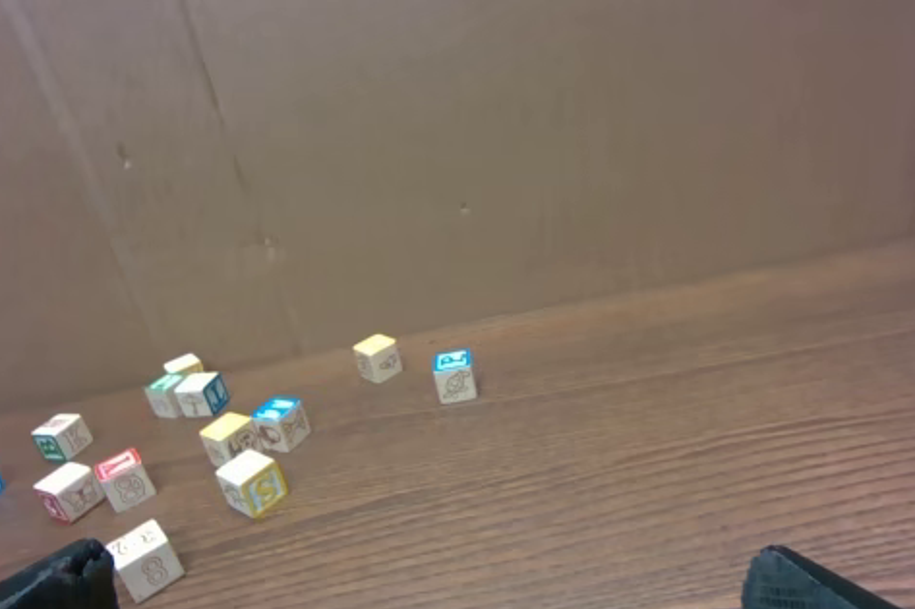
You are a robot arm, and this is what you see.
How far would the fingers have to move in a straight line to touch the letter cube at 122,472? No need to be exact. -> 43 cm.
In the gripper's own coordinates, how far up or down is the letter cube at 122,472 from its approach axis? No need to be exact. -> 20 cm down.
